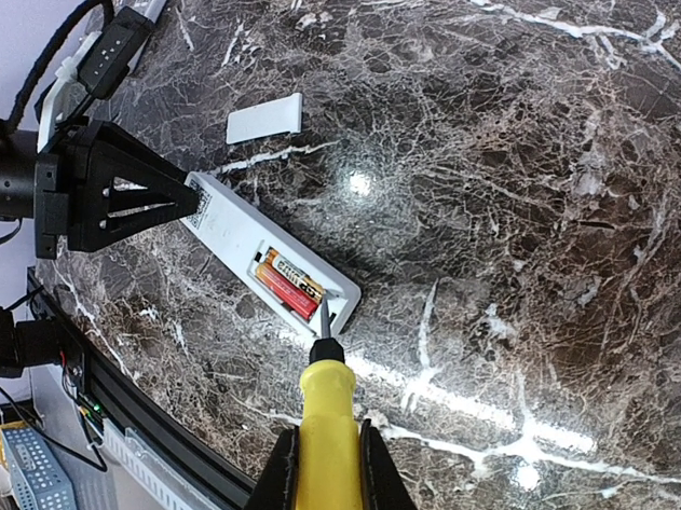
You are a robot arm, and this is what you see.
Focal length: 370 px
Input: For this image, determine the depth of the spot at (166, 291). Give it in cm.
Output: 28.0 cm.
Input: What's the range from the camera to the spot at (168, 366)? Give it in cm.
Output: 28.0 cm.
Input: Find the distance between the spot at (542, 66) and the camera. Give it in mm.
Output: 152 mm.
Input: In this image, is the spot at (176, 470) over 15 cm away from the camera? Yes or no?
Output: Yes.
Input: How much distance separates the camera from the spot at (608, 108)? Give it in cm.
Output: 13.7 cm.
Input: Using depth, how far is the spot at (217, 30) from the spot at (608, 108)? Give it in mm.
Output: 289 mm.
